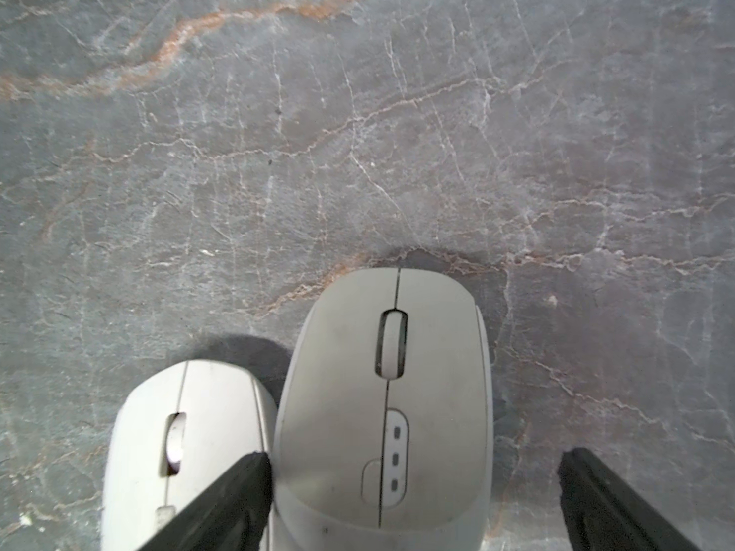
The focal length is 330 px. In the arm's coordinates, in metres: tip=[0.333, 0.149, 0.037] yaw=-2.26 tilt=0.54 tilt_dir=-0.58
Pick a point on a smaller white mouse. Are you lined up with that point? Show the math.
Smaller white mouse: pixel (178, 464)
Spot straight below the gripper: (418, 479)
Error right in the picture ≈ -0.075 m
Error up in the picture ≈ 0.000 m
Picture right, in the arm's axes = (cos(yaw), sin(yaw)) = (cos(-2.26), sin(-2.26)) = (-0.636, -0.772)
Picture up, in the arm's axes = (-sin(yaw), cos(yaw)) = (0.772, -0.636)
Move = error right · picture right + error up · picture up = -0.075 · (-0.636, -0.772) + 0.000 · (0.772, -0.636) = (0.048, 0.058) m
Target = tip + move = (0.333, 0.149) + (0.048, 0.058) = (0.381, 0.207) m
Length of the move = √(0.048² + 0.058²) = 0.075 m
Lined up (within 0.02 m)? 0.075 ≥ 0.02, so no
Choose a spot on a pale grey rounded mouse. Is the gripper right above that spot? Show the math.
Pale grey rounded mouse: pixel (385, 412)
Spot straight below the gripper: (418, 479)
Error right in the picture ≈ -0.009 m
Error up in the picture ≈ 0.019 m
Picture right, in the arm's axes = (cos(yaw), sin(yaw)) = (cos(-2.26), sin(-2.26)) = (-0.636, -0.772)
Picture up, in the arm's axes = (-sin(yaw), cos(yaw)) = (0.772, -0.636)
Move = error right · picture right + error up · picture up = -0.009 · (-0.636, -0.772) + 0.019 · (0.772, -0.636) = (0.020, -0.005) m
Target = tip + move = (0.333, 0.149) + (0.020, -0.005) = (0.353, 0.144) m
Length of the move = √(0.020² + (-0.005)²) = 0.021 m
Lined up (within 0.02 m)? 0.021 ≥ 0.02, so no
